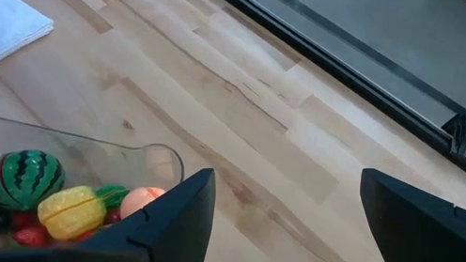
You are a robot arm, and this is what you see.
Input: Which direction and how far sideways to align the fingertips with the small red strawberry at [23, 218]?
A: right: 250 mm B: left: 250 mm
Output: B
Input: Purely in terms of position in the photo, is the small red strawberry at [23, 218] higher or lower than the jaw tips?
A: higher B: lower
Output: B
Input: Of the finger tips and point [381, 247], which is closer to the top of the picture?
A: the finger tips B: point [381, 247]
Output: A
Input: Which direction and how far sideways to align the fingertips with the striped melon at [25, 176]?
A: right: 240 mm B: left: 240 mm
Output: B
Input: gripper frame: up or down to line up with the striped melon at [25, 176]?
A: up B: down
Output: B
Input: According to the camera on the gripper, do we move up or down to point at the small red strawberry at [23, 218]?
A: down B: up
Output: A
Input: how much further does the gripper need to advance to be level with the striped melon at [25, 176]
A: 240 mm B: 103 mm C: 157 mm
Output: C
